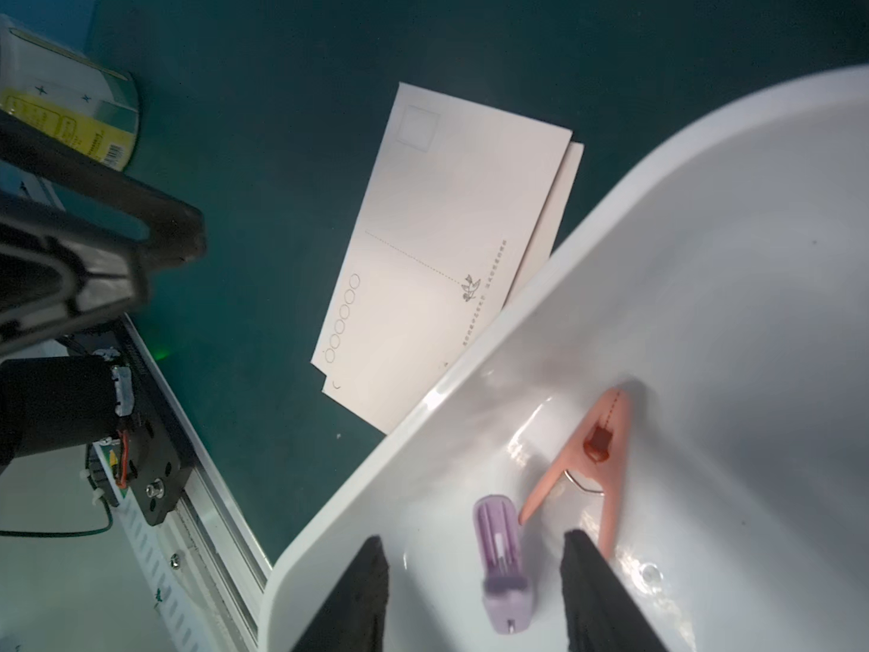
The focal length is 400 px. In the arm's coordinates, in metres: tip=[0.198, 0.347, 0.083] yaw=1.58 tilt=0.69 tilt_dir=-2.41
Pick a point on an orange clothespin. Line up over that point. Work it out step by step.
Orange clothespin: pixel (594, 453)
Where the gripper would land: (547, 486)
Error right in the image ≈ 0.018 m
Error up in the image ≈ 0.015 m
Image right, in the arm's axes = (cos(yaw), sin(yaw)) = (cos(1.58), sin(1.58)) = (-0.009, 1.000)
Image up, in the arm's axes = (-sin(yaw), cos(yaw)) = (-1.000, -0.009)
Move = error right × image right + error up × image up = 0.018 × (-0.009, 1.000) + 0.015 × (-1.000, -0.009) = (-0.015, 0.018) m
Target = tip + move = (0.198, 0.347) + (-0.015, 0.018) = (0.183, 0.365) m
Distance to move = √((-0.015)² + 0.018²) = 0.023 m
Lined up before the move (within 0.02 m)? 0.023 ≥ 0.02, so no
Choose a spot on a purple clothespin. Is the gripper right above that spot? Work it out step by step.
Purple clothespin: pixel (507, 584)
Where the gripper would land: (547, 486)
Error right in the image ≈ -0.011 m
Error up in the image ≈ -0.032 m
Image right, in the arm's axes = (cos(yaw), sin(yaw)) = (cos(1.58), sin(1.58)) = (-0.009, 1.000)
Image up, in the arm's axes = (-sin(yaw), cos(yaw)) = (-1.000, -0.009)
Move = error right × image right + error up × image up = -0.011 × (-0.009, 1.000) + (-0.032) × (-1.000, -0.009) = (0.032, -0.011) m
Target = tip + move = (0.198, 0.347) + (0.032, -0.011) = (0.230, 0.336) m
Distance to move = √(0.032² + (-0.011)²) = 0.034 m
Lined up (within 0.02 m)? 0.034 ≥ 0.02, so no
